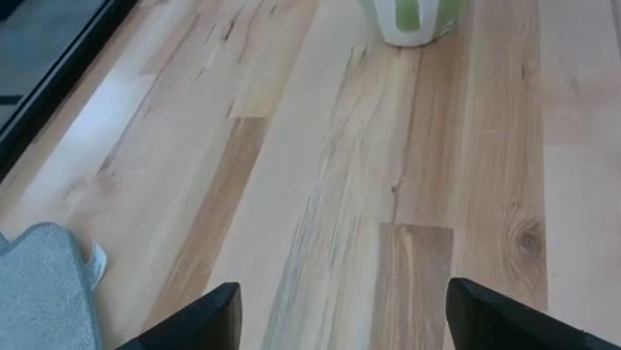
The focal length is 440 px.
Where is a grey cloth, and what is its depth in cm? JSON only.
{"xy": [2, 329], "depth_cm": 25.5}
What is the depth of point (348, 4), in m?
0.38
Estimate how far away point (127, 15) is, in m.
0.48
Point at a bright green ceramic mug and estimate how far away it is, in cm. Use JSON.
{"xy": [412, 4], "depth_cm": 27.3}
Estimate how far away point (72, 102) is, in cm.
40.3
